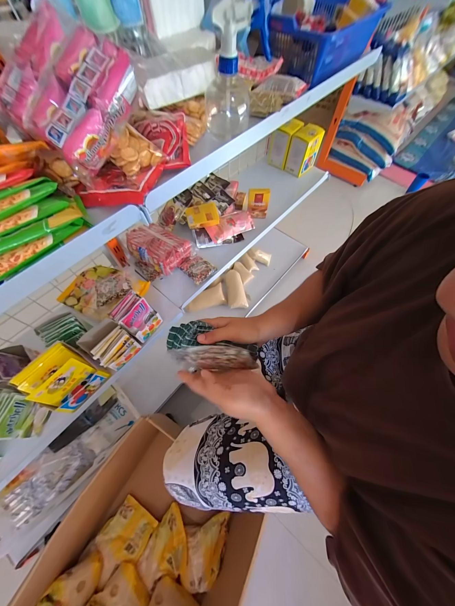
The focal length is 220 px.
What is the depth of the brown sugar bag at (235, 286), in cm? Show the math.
Endpoints: (229, 270), (239, 308)
Actual size ≈ 20.3 cm
Apparent size = √((239 − 229)² + (308 − 270)²) = 39 px
Distance = focal length × actual size / apparent size = 220 × 20.3 / 39 = 114.5 cm
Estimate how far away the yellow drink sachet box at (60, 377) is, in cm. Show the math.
Endpoints: (76, 352), (27, 400)
Actual size ≈ 14.9 cm
Apparent size = √((76 − 27)² + (400 − 352)²) = 69 px
Distance = focal length × actual size / apparent size = 220 × 14.9 / 69 = 47.5 cm
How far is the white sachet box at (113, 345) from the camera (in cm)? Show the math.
Endpoints: (91, 328), (128, 362)
Actual size ≈ 11.8 cm
Apparent size = √((128 − 91)² + (362 − 328)²) = 50 px
Distance = focal length × actual size / apparent size = 220 × 11.8 / 50 = 51.9 cm
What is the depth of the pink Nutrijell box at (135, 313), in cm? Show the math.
Endpoints: (118, 302), (155, 330)
Actual size ≈ 12.1 cm
Apparent size = √((155 − 118)² + (330 − 302)²) = 46 px
Distance = focal length × actual size / apparent size = 220 × 12.1 / 46 = 57.9 cm
